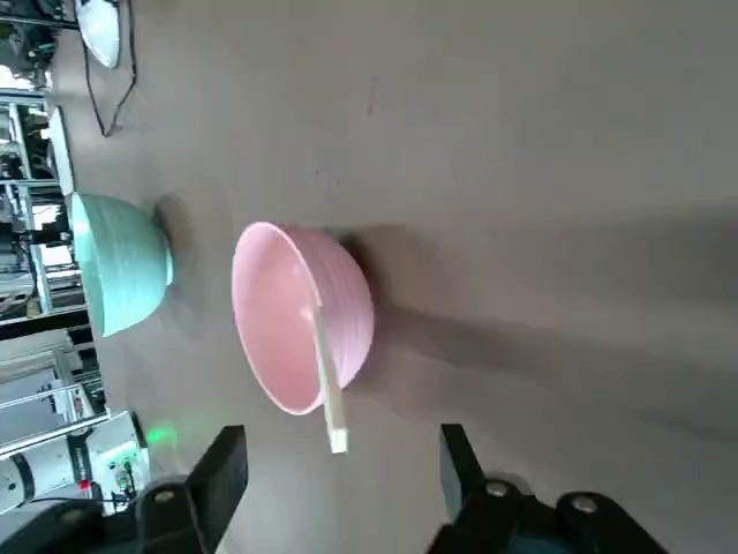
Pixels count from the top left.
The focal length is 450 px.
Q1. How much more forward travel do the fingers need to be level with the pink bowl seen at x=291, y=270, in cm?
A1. 16.6

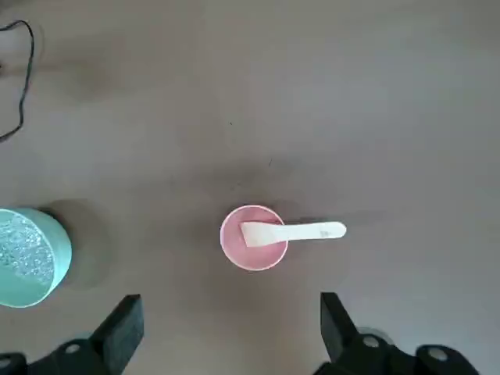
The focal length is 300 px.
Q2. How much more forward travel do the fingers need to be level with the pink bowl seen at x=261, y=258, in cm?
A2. 38.8

